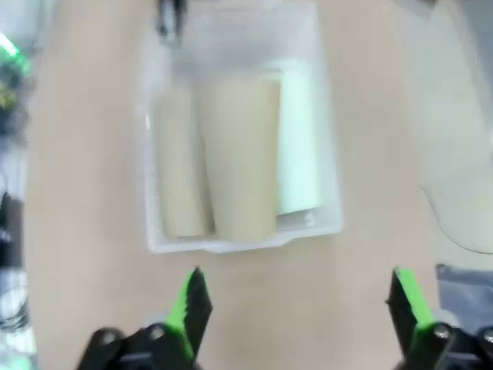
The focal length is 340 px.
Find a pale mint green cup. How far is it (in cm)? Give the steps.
Pixel: (299, 142)
Opposite edges: (296, 71), (299, 210)
Size in the image = √((299 − 296)² + (210 − 71)²) = 139 px
True size ≈ 15.8 cm
Depth = focal length × true size ÷ size in the image = 340 × 15.8 ÷ 139 = 38.6 cm
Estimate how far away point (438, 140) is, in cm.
145.1
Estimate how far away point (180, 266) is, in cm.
38.8
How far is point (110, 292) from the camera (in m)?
0.36
